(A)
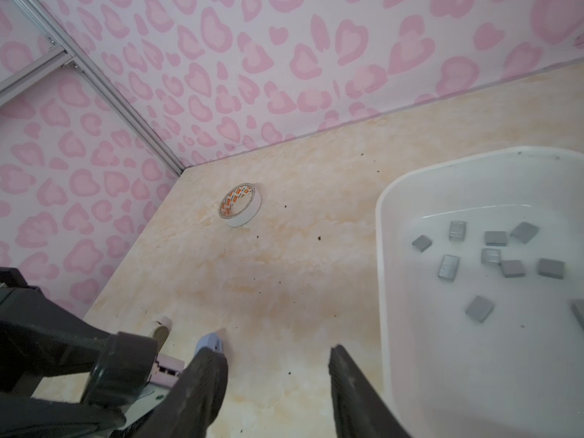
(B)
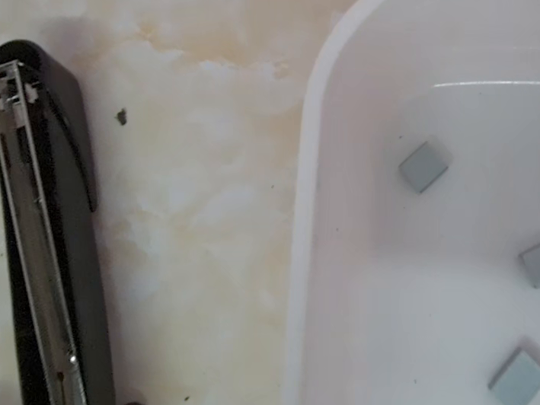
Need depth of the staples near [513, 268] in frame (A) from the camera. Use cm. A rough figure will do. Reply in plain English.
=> Relative to the camera, the staples near [513, 268] in frame (A) sits at a depth of 24 cm.
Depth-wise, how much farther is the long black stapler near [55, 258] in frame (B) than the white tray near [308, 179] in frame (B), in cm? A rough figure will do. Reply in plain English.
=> From the viewpoint, the long black stapler near [55, 258] in frame (B) is farther than the white tray near [308, 179] in frame (B) by approximately 6 cm.
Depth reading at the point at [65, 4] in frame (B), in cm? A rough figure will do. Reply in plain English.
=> The distance between the lens and the point at [65, 4] in frame (B) is 25 cm.
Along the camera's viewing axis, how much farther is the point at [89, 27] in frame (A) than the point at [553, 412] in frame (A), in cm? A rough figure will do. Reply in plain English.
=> From the viewpoint, the point at [89, 27] in frame (A) is farther than the point at [553, 412] in frame (A) by approximately 36 cm.
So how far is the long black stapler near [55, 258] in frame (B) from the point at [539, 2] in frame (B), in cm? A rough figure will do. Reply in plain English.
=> Measured point to point, the long black stapler near [55, 258] in frame (B) and the point at [539, 2] in frame (B) are 19 cm apart.
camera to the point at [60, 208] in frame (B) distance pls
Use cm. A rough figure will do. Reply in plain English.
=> Measured from the camera, the point at [60, 208] in frame (B) is 20 cm away.
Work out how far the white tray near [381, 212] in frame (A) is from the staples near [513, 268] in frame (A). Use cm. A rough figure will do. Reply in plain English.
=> The estimated distance from the staples near [513, 268] in frame (A) to the white tray near [381, 212] in frame (A) is 12 cm.
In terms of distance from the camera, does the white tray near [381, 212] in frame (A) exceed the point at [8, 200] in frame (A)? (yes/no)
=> no
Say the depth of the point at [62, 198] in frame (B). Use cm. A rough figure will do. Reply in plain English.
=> By my estimate, the point at [62, 198] in frame (B) is 21 cm from the camera.
